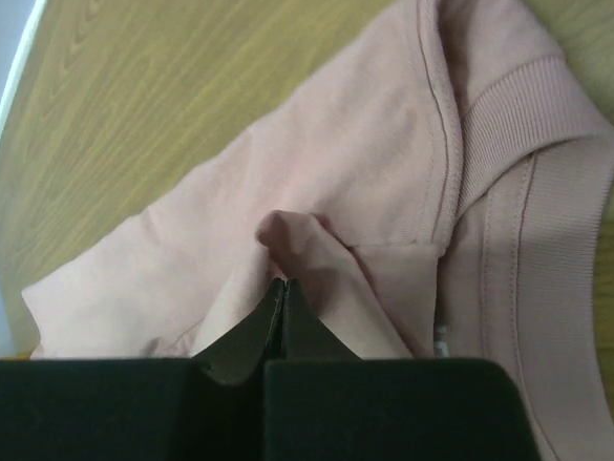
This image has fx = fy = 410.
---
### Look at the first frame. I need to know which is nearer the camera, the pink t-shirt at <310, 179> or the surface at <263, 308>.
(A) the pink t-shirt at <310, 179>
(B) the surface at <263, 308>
(B)

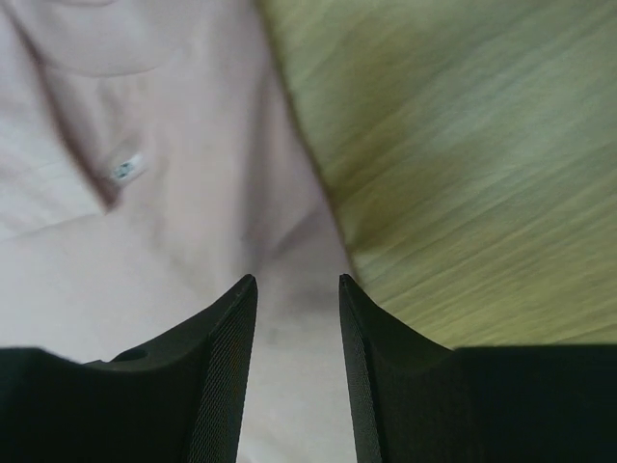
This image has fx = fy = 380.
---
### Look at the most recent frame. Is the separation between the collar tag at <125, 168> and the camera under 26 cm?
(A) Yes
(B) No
(A)

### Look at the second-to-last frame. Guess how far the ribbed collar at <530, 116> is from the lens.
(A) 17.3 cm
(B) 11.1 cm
(B)

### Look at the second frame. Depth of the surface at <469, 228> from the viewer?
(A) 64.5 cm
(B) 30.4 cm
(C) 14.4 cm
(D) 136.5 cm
(C)

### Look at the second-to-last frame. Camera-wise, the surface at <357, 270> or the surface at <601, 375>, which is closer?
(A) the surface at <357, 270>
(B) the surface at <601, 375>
(B)

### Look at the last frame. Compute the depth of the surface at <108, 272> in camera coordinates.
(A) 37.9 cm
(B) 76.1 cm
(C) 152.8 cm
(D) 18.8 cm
(D)

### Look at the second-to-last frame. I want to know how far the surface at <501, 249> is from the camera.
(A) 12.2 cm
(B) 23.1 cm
(A)

